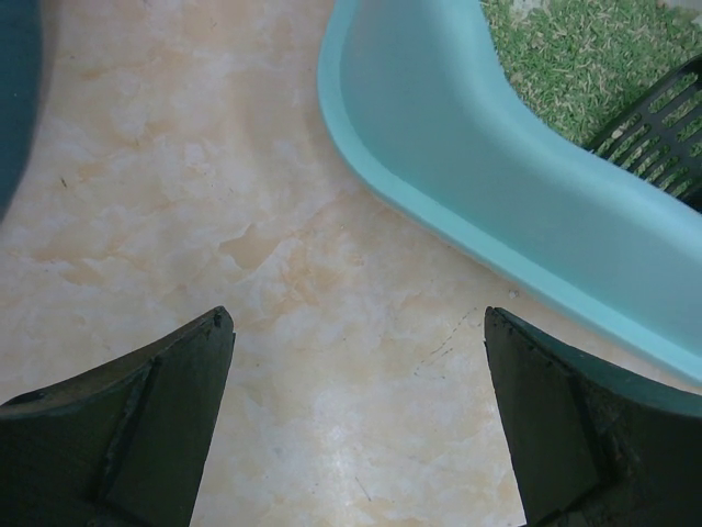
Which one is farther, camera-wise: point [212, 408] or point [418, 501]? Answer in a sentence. Measured from the camera, the farther of point [212, 408] and point [418, 501] is point [418, 501].
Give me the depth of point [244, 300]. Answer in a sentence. The distance between the camera and point [244, 300] comes out to 30.0 centimeters.
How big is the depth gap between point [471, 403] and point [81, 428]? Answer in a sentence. The depth of point [471, 403] exceeds that of point [81, 428] by 24.5 centimeters.
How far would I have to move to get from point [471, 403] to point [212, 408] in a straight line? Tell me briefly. The distance from point [471, 403] to point [212, 408] is 23.2 centimeters.
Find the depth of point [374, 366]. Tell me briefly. The distance between the lens and point [374, 366] is 30.7 centimeters.
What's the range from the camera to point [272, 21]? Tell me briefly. The camera sees point [272, 21] at a depth of 32.7 centimeters.
